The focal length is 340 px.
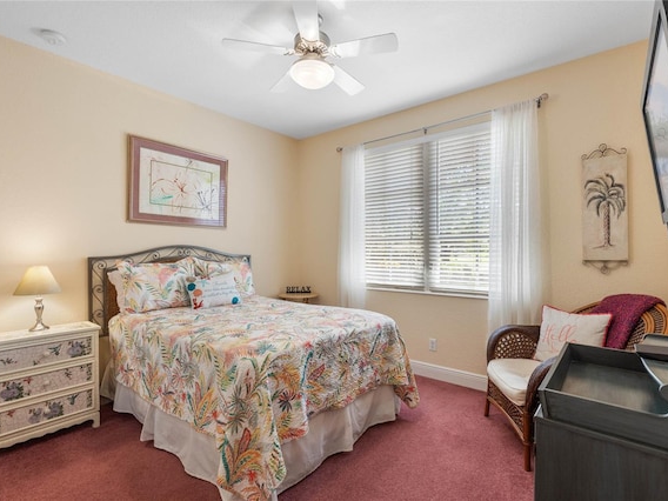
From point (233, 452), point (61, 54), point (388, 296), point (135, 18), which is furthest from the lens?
point (388, 296)

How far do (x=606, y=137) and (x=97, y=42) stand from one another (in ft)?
12.6

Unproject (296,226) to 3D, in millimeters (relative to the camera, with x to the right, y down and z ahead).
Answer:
(-503, -332, 4718)

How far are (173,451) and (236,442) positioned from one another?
0.82 meters

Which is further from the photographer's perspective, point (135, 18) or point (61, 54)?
point (61, 54)

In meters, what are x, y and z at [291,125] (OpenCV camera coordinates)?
(-0.51, -1.52, 4.16)

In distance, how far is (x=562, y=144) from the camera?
8.91 feet

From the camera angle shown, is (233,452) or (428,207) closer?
(233,452)

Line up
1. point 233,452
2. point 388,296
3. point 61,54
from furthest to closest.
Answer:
point 388,296 → point 61,54 → point 233,452

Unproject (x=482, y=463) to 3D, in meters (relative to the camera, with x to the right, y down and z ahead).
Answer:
(0.89, 1.28, 2.02)

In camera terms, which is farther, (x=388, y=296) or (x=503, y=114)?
(x=388, y=296)

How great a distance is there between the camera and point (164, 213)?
337 centimetres

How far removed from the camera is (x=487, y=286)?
10.2ft

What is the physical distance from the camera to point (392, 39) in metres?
2.02

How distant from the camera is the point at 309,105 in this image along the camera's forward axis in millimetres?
3566

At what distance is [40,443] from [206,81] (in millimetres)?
2999

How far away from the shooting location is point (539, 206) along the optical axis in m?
2.74

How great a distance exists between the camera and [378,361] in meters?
2.45

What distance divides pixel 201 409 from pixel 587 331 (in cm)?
239

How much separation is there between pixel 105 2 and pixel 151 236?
6.03ft

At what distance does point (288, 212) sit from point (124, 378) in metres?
2.69

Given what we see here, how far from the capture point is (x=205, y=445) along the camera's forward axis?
1.88 m

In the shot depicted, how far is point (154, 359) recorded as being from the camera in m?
2.24
